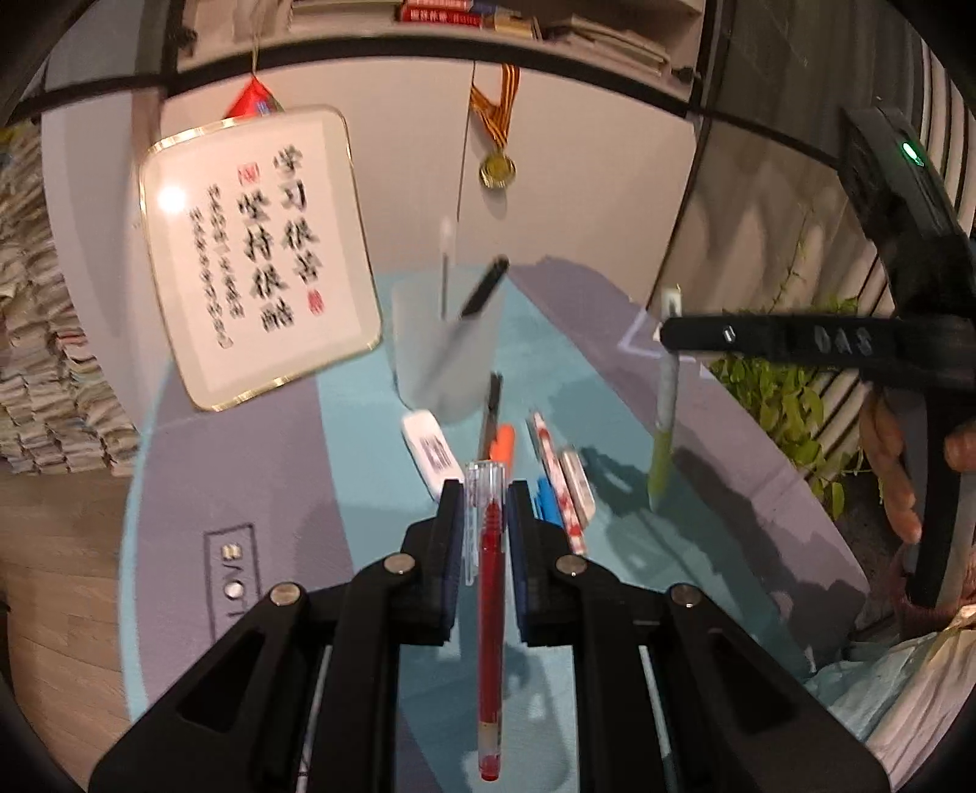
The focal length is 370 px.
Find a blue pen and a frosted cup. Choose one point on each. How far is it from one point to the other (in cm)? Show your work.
Blue pen: pixel (547, 502), depth ~ 23.9 cm
Frosted cup: pixel (442, 359), depth ~ 24.4 cm
Difference in the image plane ~ 11.7 cm
Depth difference = 24.4 - 23.9 = 0.5 cm
Total distance = sqrt(difference in the image plane**2 + depth difference**2) = sqrt(11.7**2 + 0.5**2) = 11.7 cm
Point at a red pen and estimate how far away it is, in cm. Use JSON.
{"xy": [493, 538], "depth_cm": 11.1}
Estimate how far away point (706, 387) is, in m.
0.365
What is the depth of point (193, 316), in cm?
22.6
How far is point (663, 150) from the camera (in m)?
0.622
